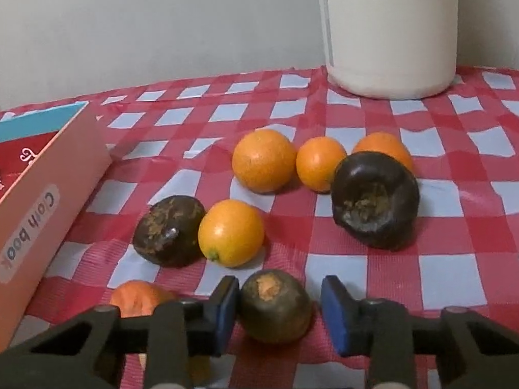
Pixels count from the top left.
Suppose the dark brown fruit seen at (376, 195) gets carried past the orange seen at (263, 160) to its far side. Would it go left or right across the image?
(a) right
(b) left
b
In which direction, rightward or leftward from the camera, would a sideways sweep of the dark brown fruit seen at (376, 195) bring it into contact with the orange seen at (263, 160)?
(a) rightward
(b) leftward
b
